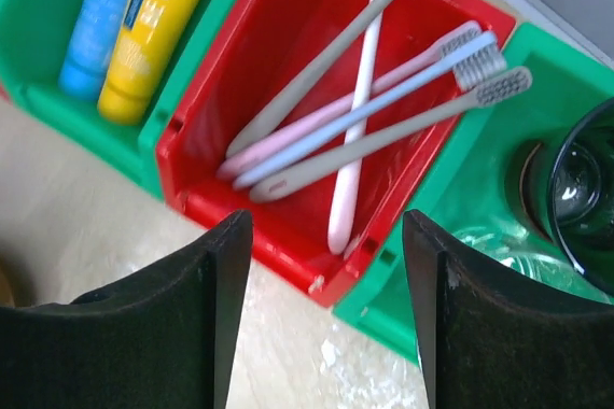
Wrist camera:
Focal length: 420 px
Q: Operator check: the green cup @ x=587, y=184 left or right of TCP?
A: right
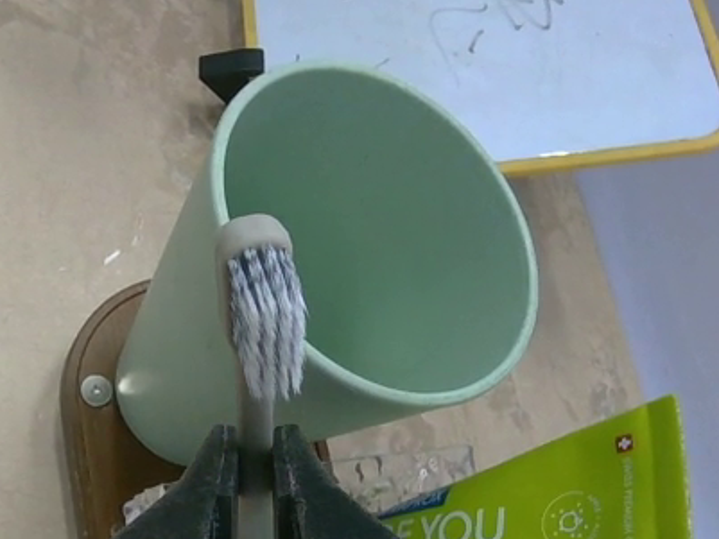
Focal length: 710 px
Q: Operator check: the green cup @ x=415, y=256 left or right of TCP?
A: right
